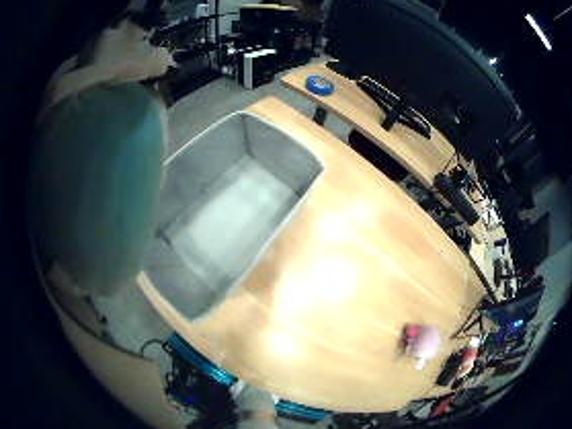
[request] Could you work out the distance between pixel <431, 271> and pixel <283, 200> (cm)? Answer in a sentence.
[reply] The real-world distance between pixel <431, 271> and pixel <283, 200> is approximately 56.4cm.
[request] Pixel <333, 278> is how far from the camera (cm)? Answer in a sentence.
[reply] Pixel <333, 278> has a depth from the camera of 36.8cm.
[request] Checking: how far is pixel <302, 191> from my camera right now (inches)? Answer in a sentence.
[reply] The range from the camera to pixel <302, 191> is 15.1in.
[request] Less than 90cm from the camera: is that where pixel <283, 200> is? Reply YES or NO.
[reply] YES.
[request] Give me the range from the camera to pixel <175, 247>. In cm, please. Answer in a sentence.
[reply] The range from the camera to pixel <175, 247> is 34.2cm.
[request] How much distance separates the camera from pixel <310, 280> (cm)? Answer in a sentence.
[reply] The depth of pixel <310, 280> is 36.4cm.
